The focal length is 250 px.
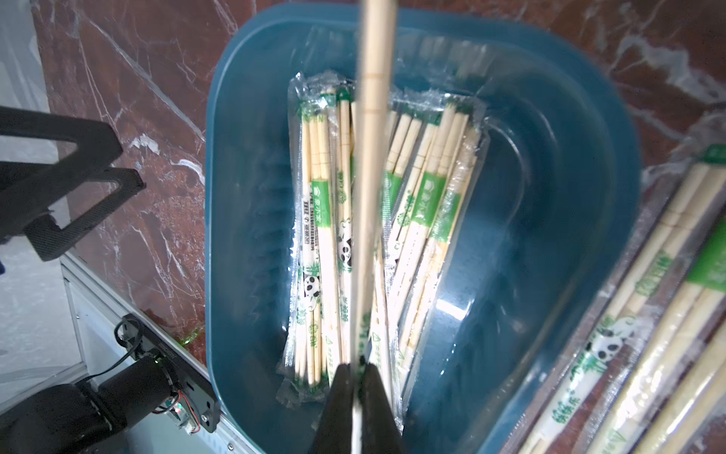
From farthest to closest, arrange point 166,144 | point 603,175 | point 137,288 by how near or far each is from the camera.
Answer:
point 137,288 → point 166,144 → point 603,175

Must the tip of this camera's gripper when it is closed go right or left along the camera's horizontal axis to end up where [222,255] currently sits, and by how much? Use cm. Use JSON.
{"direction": "left", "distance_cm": 8.1}

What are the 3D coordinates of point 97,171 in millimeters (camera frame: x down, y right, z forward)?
(-25, -124, 122)

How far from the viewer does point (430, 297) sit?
0.157 metres

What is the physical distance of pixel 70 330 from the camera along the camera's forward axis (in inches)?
20.21

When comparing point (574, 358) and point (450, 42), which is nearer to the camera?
point (450, 42)

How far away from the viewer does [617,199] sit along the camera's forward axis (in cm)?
6.7

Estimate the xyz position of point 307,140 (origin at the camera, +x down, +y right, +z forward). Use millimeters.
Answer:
(-47, -27, 147)

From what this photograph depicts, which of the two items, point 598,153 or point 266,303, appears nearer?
point 598,153

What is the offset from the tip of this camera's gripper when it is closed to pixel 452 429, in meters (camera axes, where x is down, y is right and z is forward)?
(0.053, 0.053, 0.045)

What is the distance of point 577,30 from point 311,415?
0.873 feet

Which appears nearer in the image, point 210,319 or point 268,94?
point 268,94

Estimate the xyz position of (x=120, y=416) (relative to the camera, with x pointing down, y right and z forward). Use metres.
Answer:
(0.200, -0.268, 0.290)

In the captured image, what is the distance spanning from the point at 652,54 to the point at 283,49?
14.9 centimetres

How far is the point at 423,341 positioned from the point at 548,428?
80 mm

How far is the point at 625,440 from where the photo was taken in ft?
0.431

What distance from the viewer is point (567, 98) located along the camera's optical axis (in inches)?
2.77

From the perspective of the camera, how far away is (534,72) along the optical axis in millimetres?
73

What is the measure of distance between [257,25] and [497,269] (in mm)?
153

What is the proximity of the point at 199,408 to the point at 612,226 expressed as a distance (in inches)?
16.98

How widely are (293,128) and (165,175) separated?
19.1cm

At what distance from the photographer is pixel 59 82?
0.310 m

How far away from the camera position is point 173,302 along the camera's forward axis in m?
0.315

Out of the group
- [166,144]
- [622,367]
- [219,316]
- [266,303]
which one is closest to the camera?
[622,367]

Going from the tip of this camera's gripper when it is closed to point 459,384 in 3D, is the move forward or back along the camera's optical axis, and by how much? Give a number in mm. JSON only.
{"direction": "forward", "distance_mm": 54}

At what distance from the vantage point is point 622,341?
4.83 inches

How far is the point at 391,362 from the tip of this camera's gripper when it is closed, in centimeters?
9.0
